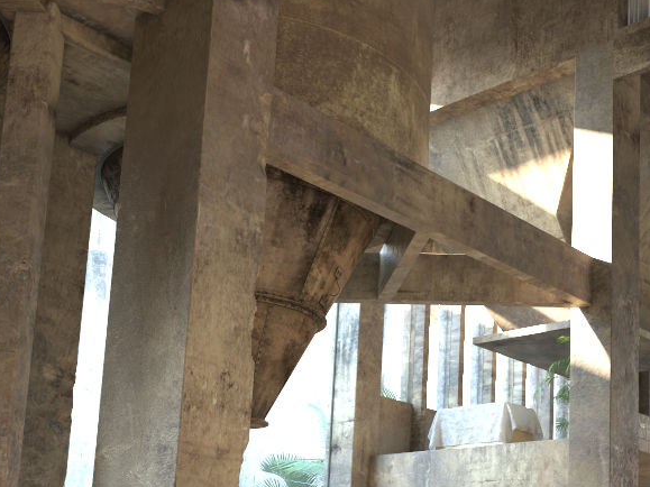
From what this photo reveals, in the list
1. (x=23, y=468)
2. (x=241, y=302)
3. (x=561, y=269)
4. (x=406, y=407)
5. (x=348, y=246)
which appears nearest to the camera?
(x=241, y=302)

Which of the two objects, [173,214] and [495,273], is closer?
[173,214]

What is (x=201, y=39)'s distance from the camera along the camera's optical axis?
7998mm

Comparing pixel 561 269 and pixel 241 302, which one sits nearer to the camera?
pixel 241 302

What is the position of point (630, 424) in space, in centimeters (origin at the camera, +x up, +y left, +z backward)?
(-230, -395, -1239)

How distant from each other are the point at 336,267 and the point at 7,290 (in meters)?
4.13

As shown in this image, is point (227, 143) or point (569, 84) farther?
point (569, 84)

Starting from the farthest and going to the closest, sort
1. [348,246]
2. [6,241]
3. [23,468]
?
[348,246] → [23,468] → [6,241]

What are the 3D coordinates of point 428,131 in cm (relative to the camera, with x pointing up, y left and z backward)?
(126, -120, -1177)

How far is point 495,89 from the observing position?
15.3 meters

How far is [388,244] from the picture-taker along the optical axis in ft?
41.6

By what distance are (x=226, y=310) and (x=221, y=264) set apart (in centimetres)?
34

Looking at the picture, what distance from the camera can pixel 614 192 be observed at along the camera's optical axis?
1315cm

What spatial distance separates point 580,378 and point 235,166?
6636 millimetres

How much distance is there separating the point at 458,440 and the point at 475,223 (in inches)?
196

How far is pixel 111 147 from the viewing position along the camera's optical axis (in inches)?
432

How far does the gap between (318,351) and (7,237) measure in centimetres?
5491

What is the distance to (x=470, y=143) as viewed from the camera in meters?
16.2

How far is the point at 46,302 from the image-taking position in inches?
408

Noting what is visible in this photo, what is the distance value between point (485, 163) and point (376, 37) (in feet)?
18.8

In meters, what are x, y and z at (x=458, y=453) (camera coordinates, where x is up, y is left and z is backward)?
(-3.05, -1.95, -14.15)

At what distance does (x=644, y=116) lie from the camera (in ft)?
47.9

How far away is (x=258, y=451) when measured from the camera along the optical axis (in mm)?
57413
